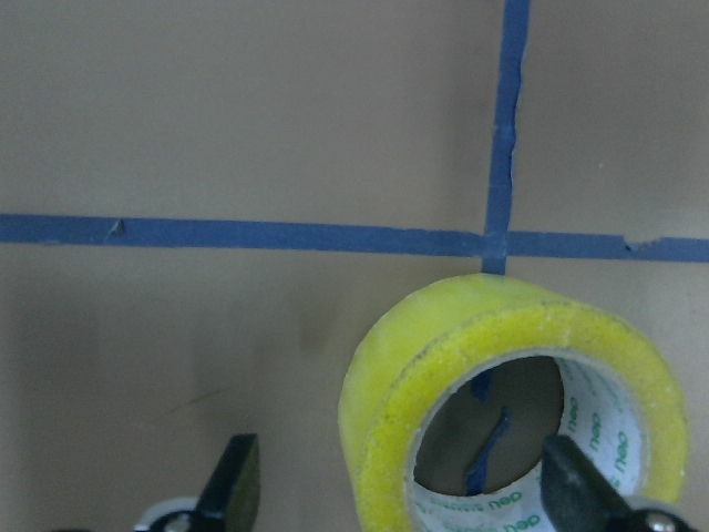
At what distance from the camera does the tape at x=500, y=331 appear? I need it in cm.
15.4 centimetres
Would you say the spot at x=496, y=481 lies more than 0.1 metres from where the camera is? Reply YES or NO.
YES
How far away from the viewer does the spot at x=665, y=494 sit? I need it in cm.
16.9 centimetres
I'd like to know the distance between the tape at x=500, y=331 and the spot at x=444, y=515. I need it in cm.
9.3 centimetres
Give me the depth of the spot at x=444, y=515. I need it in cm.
20.3 centimetres
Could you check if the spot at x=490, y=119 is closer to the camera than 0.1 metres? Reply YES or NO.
NO
